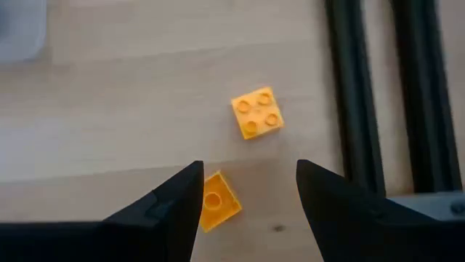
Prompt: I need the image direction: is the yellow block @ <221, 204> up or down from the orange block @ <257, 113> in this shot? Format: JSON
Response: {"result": "down"}

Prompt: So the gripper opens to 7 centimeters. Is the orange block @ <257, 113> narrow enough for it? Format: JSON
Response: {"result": true}

